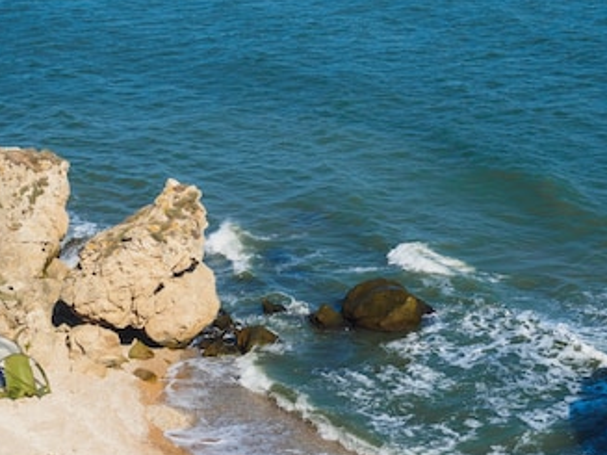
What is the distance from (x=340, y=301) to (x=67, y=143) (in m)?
21.4

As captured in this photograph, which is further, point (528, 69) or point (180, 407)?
point (528, 69)

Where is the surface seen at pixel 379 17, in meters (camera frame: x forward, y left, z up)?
(73.69, -5.05, 13.88)

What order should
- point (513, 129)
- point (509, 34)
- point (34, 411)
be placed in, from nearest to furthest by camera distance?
1. point (34, 411)
2. point (513, 129)
3. point (509, 34)

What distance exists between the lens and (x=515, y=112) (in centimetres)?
5903

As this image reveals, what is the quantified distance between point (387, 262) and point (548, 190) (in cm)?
1006

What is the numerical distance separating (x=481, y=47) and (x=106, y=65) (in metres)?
23.0

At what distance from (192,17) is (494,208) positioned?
107ft

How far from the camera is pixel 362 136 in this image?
57.9m

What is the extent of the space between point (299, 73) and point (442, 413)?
3395 centimetres

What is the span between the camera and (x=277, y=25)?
7309cm

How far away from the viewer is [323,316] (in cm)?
4081

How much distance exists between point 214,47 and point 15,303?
36.1 metres

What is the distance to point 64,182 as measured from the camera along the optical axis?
3960 cm

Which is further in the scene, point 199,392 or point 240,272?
point 240,272

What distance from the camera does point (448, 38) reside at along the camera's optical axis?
229 ft

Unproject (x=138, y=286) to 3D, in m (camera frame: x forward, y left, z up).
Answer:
(37.03, 5.57, -2.01)

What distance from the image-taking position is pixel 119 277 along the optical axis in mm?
36678

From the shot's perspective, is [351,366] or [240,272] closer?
[351,366]

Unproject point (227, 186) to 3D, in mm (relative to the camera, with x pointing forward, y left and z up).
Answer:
(53189, 3666, 1958)

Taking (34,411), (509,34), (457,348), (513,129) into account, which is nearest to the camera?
(34,411)

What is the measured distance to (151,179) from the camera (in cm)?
5365

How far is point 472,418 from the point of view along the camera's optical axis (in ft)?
115
